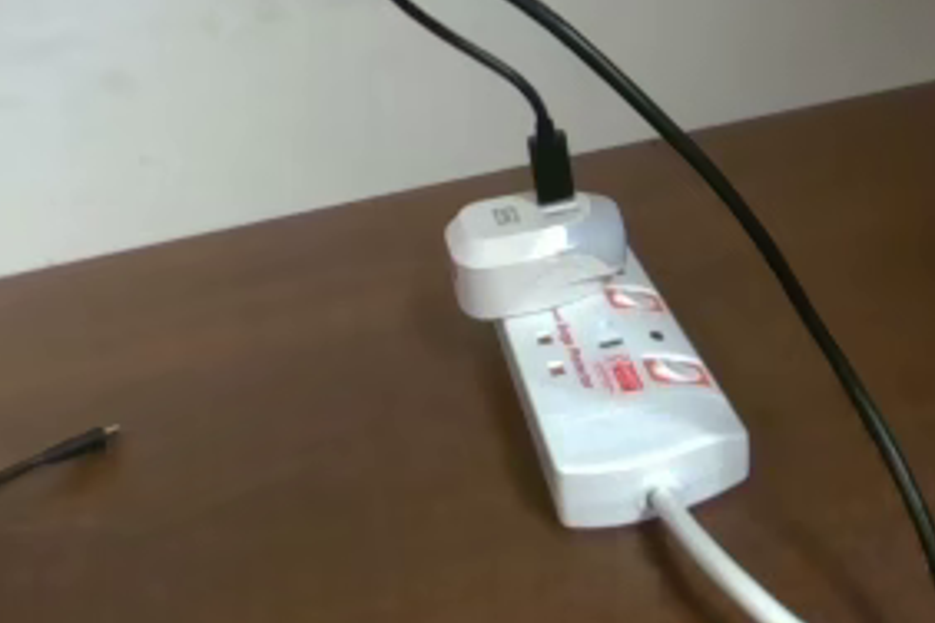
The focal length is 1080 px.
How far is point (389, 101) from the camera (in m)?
0.598
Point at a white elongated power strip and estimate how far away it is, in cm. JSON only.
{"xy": [634, 422], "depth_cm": 35.4}
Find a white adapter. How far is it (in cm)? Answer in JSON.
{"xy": [538, 253], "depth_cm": 41.8}
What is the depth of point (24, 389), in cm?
51.2
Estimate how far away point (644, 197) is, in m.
0.553
